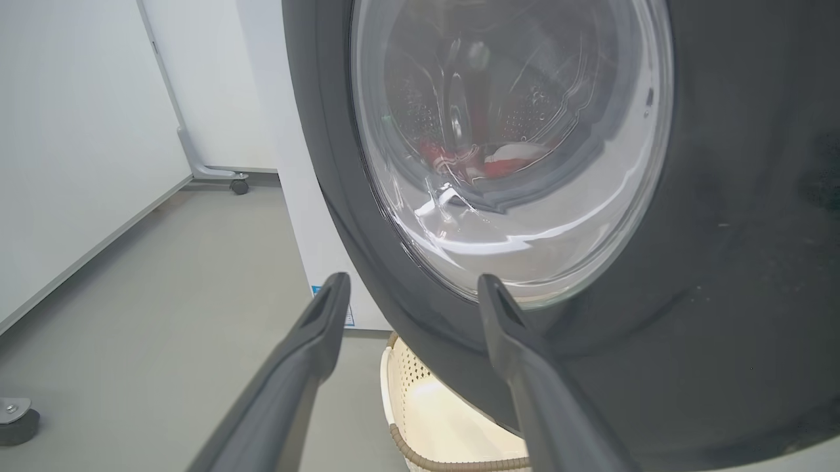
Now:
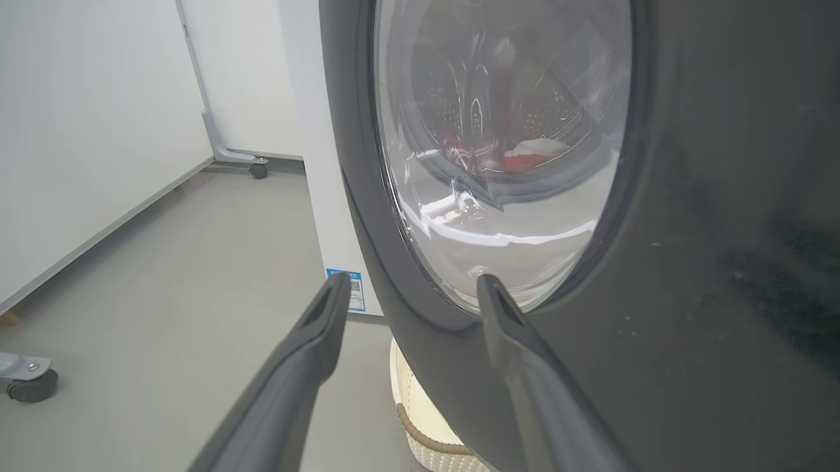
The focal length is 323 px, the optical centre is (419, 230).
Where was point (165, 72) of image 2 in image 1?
[136, 92]
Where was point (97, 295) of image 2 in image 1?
[76, 328]
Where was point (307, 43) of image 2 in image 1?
[274, 58]
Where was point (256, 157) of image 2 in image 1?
[235, 173]
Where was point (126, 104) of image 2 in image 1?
[96, 127]
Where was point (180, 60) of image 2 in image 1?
[151, 79]
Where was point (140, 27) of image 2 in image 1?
[106, 47]
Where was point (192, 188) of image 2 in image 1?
[172, 208]
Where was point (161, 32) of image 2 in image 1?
[129, 51]
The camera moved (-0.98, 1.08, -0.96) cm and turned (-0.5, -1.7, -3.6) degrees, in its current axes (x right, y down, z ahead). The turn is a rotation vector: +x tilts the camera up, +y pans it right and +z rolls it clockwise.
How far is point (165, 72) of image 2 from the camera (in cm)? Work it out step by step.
In image 1: (136, 92)
Lens distortion: too large to triangulate
Estimated depth ~ 85.2 cm
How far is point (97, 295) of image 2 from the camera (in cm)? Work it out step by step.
In image 1: (76, 328)
Lens distortion: too large to triangulate
Estimated depth ~ 65.2 cm
